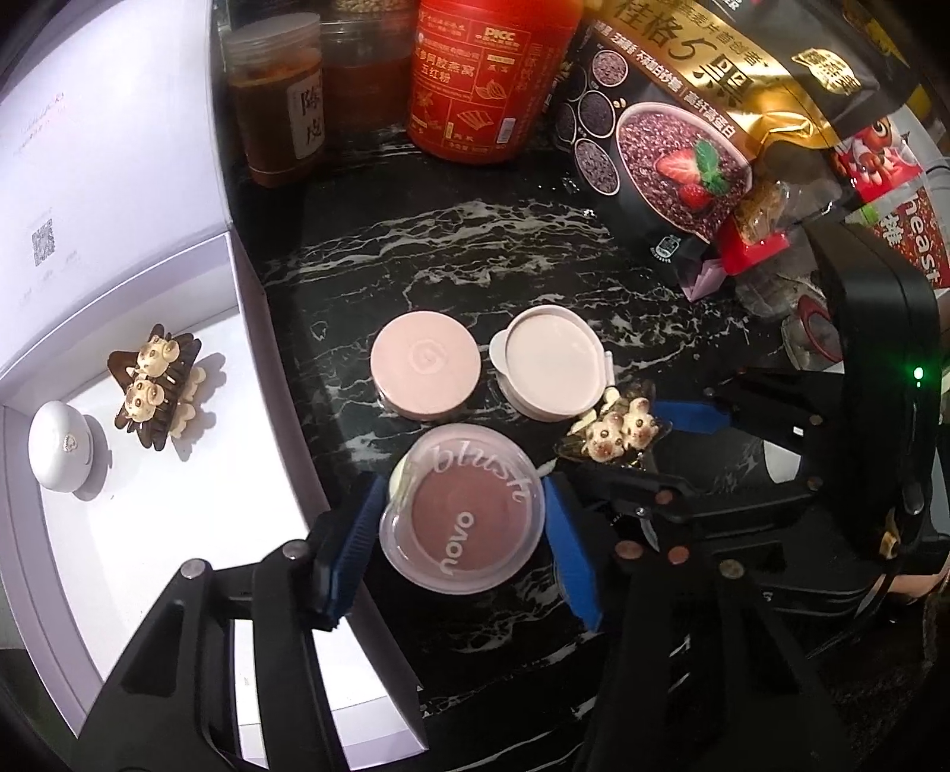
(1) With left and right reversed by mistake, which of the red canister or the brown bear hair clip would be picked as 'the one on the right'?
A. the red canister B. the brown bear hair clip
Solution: B
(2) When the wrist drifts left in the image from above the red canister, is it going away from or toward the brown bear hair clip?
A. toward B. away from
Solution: A
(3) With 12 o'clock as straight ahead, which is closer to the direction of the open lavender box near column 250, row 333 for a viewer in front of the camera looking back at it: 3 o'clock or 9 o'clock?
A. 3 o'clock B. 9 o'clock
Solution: A
